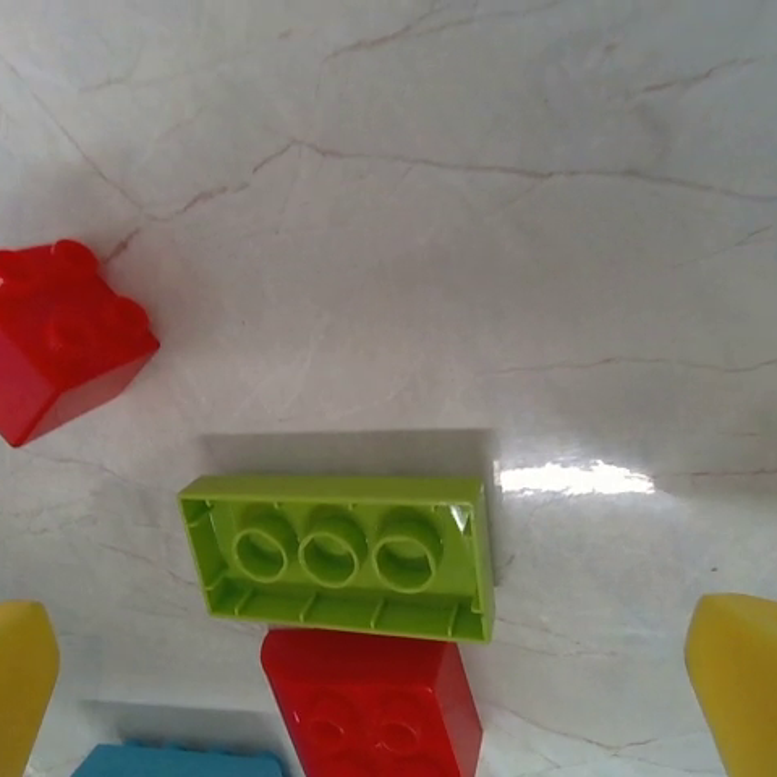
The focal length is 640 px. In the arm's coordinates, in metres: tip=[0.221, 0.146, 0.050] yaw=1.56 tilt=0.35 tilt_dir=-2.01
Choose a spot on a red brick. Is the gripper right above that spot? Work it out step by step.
Red brick: at (371, 704)
Going straight down, the gripper lands at: (419, 524)
Offset right in the picture ~ -0.008 m
Offset up in the picture ~ -0.040 m
Picture right, in the arm's axes = (cos(yaw), sin(yaw)) = (cos(1.56), sin(1.56)) = (0.011, 1.000)
Picture up, in the arm's axes = (-sin(yaw), cos(yaw)) = (-1.000, 0.011)
Move = offset right * picture right + offset up * picture up = -0.008 * (0.011, 1.000) + (-0.040) * (-1.000, 0.011) = (0.040, -0.008) m
Target = tip + move = (0.221, 0.146) + (0.040, -0.008) = (0.261, 0.138) m
Distance to move = sqrt(0.040**2 + (-0.008)**2) = 0.041 m
Lined up (within 0.02 m)? 0.041 >= 0.02, so no
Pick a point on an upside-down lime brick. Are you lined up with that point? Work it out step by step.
Upside-down lime brick: at (342, 556)
Going straight down, the gripper lands at: (419, 524)
Offset right in the picture ~ -0.017 m
Offset up in the picture ~ -0.013 m
Picture right, in the arm's axes = (cos(yaw), sin(yaw)) = (cos(1.56), sin(1.56)) = (0.011, 1.000)
Picture up, in the arm's axes = (-sin(yaw), cos(yaw)) = (-1.000, 0.011)
Move = offset right * picture right + offset up * picture up = -0.017 * (0.011, 1.000) + (-0.013) * (-1.000, 0.011) = (0.013, -0.017) m
Target = tip + move = (0.221, 0.146) + (0.013, -0.017) = (0.234, 0.129) m
Distance to move = sqrt(0.013**2 + (-0.017)**2) = 0.021 m
Lined up (within 0.02 m)? 0.021 >= 0.02, so no
